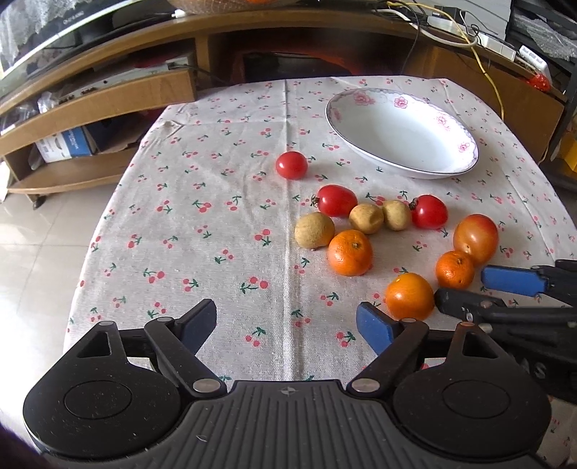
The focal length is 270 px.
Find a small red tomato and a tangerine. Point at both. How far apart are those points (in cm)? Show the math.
Small red tomato: pixel (291, 165), depth ≈ 23.7 cm
Tangerine: pixel (349, 254), depth ≈ 17.7 cm
Gap in the image plane ≈ 8.7 cm
Depth gap = 23.7 - 17.7 = 6.0 cm
Total distance = sqrt(gap in the image plane^2 + depth gap^2) = sqrt(8.7^2 + 6.0^2) = 10.6 cm
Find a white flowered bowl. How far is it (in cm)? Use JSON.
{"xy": [393, 129], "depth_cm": 29.8}
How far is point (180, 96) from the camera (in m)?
0.356
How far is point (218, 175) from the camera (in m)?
0.254
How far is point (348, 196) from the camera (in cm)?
21.2
